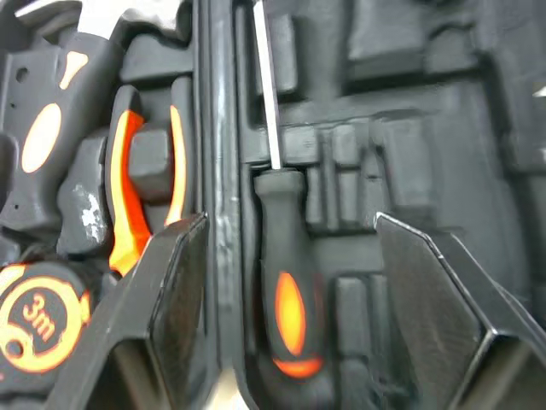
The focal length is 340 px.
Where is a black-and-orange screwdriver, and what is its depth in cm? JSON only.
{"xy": [286, 289], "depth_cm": 12.5}
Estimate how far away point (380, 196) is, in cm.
13.1
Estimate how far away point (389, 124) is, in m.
0.129
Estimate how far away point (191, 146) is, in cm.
14.3
